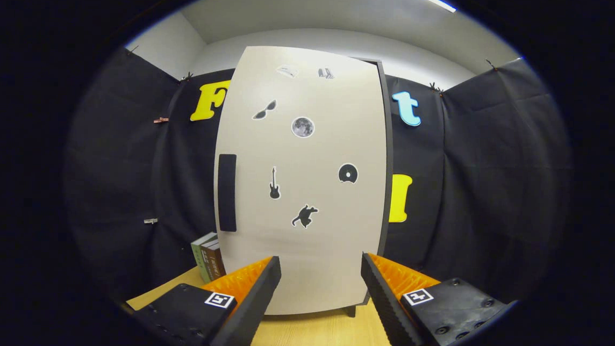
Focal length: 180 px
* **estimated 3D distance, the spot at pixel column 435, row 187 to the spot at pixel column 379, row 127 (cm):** 82
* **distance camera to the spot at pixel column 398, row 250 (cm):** 86
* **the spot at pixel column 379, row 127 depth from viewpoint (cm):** 37
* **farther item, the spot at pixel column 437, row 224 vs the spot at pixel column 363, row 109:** spot at pixel column 437, row 224
